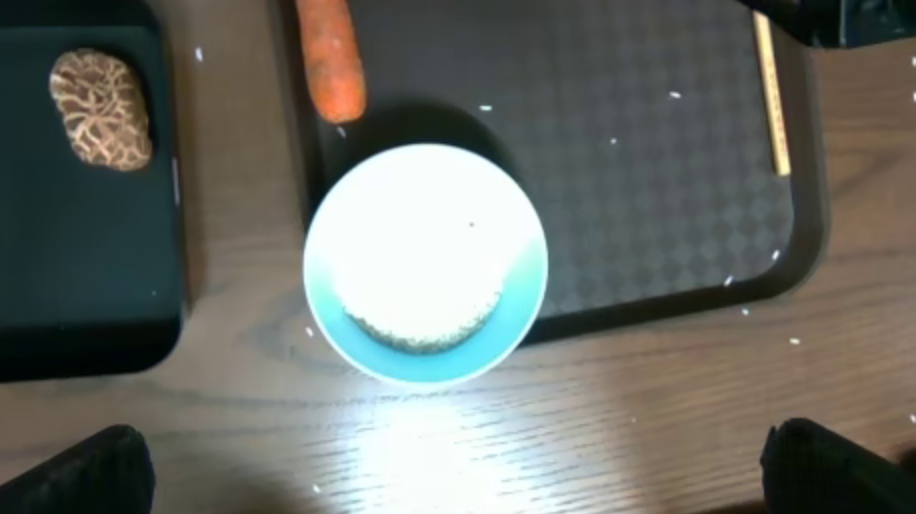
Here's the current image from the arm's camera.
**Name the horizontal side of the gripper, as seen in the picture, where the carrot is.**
left

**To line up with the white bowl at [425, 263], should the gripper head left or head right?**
left

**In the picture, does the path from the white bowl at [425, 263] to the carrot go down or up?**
up

